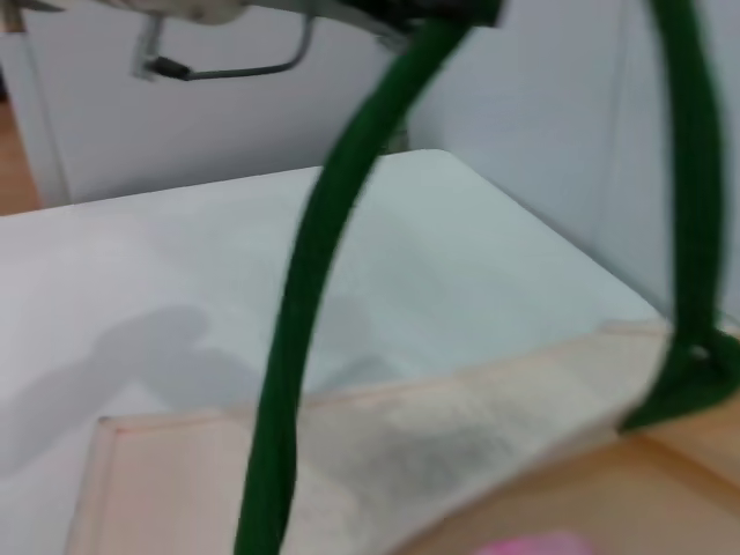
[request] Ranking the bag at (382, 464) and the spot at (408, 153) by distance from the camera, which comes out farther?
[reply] spot at (408, 153)
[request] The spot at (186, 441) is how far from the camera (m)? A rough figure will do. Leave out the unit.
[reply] 0.42
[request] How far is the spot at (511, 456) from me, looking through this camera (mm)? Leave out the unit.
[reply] 395
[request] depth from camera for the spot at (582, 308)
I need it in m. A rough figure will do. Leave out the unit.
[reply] 0.54
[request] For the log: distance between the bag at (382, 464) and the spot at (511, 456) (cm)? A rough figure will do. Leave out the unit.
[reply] 7
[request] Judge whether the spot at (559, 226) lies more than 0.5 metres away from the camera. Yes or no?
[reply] yes
